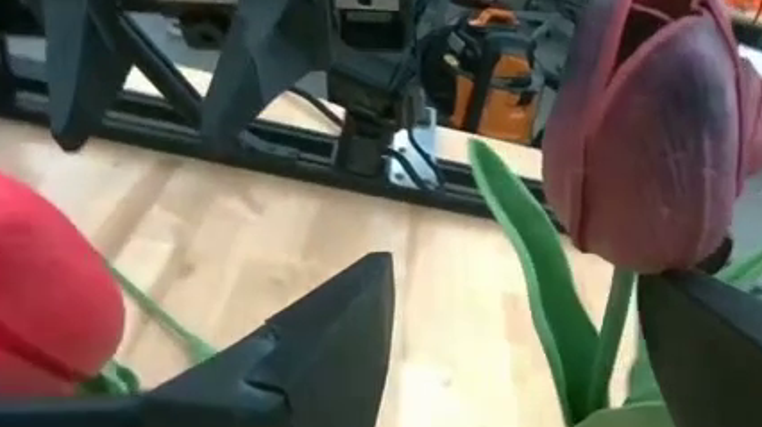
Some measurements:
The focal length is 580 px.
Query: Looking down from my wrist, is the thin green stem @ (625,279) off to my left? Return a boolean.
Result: False
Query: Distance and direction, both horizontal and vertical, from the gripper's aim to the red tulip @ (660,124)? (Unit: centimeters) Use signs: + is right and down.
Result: 2.0, -3.2
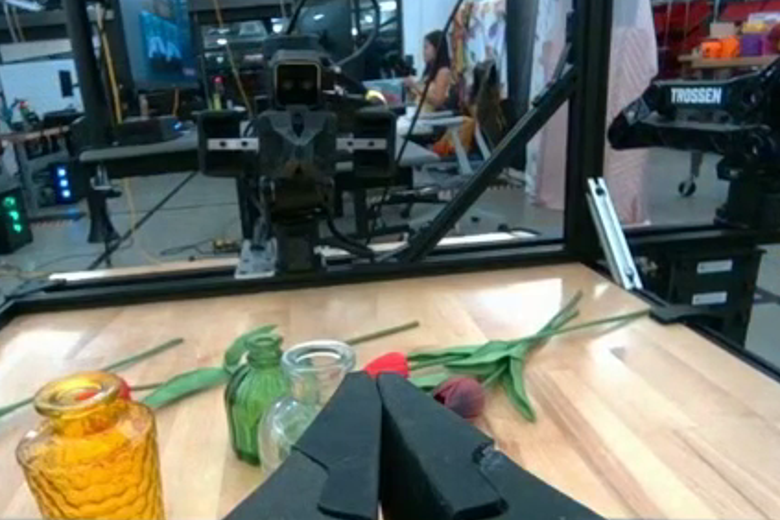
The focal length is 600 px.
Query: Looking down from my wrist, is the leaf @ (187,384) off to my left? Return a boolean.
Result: True
